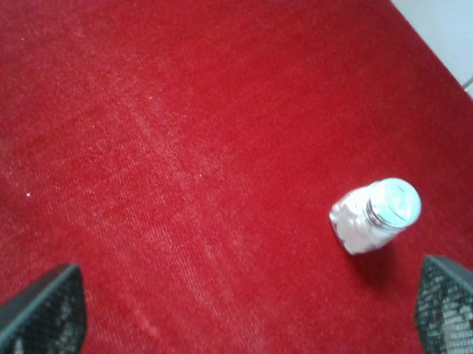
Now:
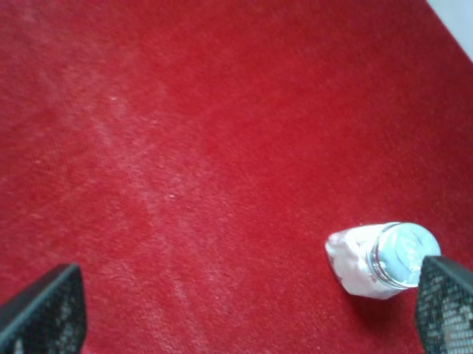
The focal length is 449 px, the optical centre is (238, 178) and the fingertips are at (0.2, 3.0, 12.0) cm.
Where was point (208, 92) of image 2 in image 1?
[228, 92]
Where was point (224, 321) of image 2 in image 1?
[246, 277]
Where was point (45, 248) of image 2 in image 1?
[98, 217]
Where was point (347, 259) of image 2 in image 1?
[347, 218]
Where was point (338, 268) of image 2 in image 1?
[340, 231]
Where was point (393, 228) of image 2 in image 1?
[382, 183]
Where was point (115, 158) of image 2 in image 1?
[154, 145]
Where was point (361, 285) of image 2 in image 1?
[360, 239]
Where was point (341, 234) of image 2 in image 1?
[342, 201]
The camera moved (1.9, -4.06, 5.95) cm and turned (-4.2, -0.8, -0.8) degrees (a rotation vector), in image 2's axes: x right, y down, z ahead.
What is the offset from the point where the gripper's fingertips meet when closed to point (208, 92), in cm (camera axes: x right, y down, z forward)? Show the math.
Match in image 1: (228, 92)
Lens distortion: small
Without the rotation = (228, 92) rotated by (4.2, 0.8, 0.8) degrees = (236, 57)
Disparity in y = 57 − 92 = -35 px
Pixels from centre = 57 − 178 = -121 px
Depth = (focal length × move down − pixels from centre × move ahead) / disparity = (449 × (-4.06) − (-121) × 5.95) / (-35) = (-1822.94 − (-719.95)) / (-35) = -1102.99 / (-35) = 31.5 cm
Right of the camera = (x − centre x) × depth / focal length = (208 − 238) × 31.5 / 449 = -2.1 cm
Down from the camera = (y − centre y) × depth / focal length = (92 − 178) × 31.5 / 449 = -6.0 cm
Offset = (right, down, depth) − fingertips = (-2.1, -6.0, 31.5) − (0.2, 3.0, 12.0) = (-2.3, -9.0, 19.5) cm
Would closing now pinch that exact spot? no
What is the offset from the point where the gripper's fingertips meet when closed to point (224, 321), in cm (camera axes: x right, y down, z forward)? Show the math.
Match in image 1: (246, 277)
Lens distortion: small
Without the rotation = (246, 277) rotated by (4.2, 0.8, 0.8) degrees = (251, 243)
Disparity in y = 243 − 321 = -78 px
Pixels from centre = 243 − 178 = 65 px
Depth = (focal length × move down − pixels from centre × move ahead) / disparity = (449 × (-4.06) − 65 × 5.95) / (-78) = (-1822.94 − 386.75) / (-78) = -2209.69 / (-78) = 28.3 cm
Right of the camera = (x − centre x) × depth / focal length = (224 − 238) × 28.3 / 449 = -0.9 cm
Down from the camera = (y − centre y) × depth / focal length = (321 − 178) × 28.3 / 449 = 9.0 cm
Offset = (right, down, depth) − fingertips = (-0.9, 9.0, 28.3) − (0.2, 3.0, 12.0) = (-1.1, 6.0, 16.3) cm
Would closing now pinch that exact spot? no
